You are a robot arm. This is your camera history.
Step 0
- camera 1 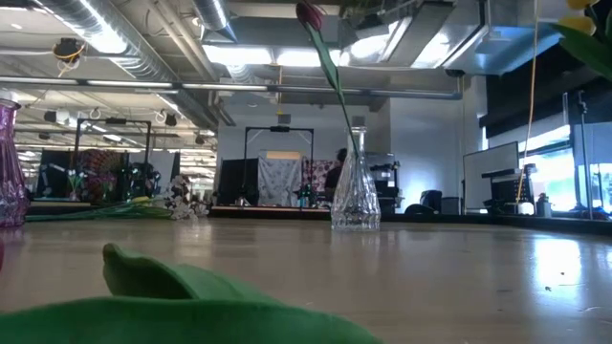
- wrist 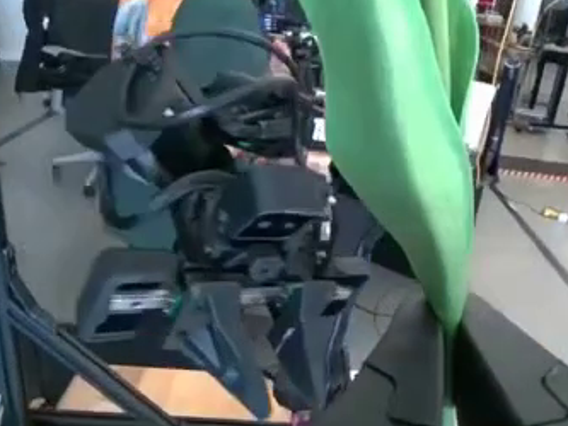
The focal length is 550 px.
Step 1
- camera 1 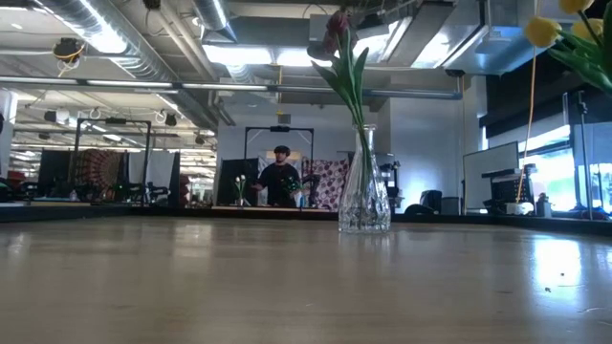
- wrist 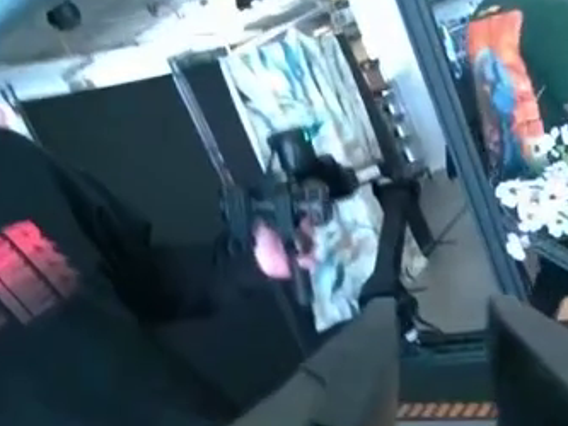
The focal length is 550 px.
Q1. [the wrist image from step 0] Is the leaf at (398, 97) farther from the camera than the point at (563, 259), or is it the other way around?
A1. The point at (563, 259)

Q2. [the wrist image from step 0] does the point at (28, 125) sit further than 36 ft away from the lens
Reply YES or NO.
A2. NO

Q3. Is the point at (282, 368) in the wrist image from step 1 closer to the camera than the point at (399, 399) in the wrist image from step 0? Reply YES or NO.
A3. NO

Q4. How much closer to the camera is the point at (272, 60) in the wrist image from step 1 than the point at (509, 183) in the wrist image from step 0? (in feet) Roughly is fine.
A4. 4 ft

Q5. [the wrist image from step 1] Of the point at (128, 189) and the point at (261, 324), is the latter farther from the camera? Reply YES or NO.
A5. YES

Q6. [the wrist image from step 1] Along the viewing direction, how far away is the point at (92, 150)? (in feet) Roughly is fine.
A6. About 8 ft

